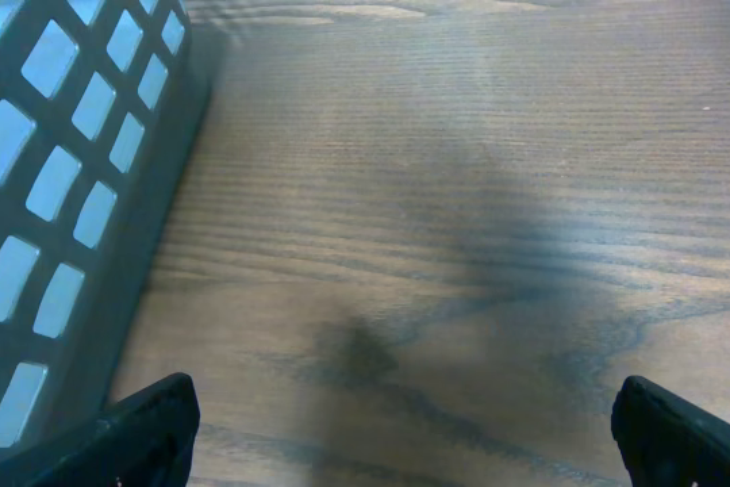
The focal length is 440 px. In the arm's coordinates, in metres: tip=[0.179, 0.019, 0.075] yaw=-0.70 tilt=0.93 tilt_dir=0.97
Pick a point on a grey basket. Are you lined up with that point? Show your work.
Grey basket: pixel (88, 89)
Where the gripper would land if lowered straight down: (426, 428)
Offset right in the image ~ -0.120 m
Offset up in the image ~ 0.112 m
Image right, in the arm's axes = (cos(yaw), sin(yaw)) = (cos(-0.70), sin(-0.70)) = (0.765, -0.644)
Image up, in the arm's axes = (-sin(yaw), cos(yaw)) = (0.644, 0.765)
Move = offset right * image right + offset up * image up = -0.120 * (0.765, -0.644) + 0.112 * (0.644, 0.765) = (-0.020, 0.163) m
Goal = tip + move = (0.179, 0.019) + (-0.020, 0.163) = (0.159, 0.182) m
Distance to move = sqrt((-0.020)**2 + 0.163**2) = 0.164 m
Lined up (within 0.02 m)? 0.164 >= 0.02, so no
